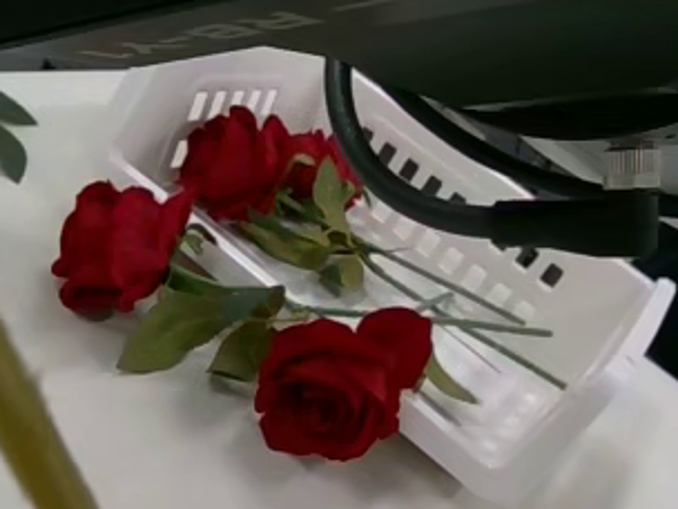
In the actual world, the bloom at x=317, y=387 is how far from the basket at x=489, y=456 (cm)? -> 11.7
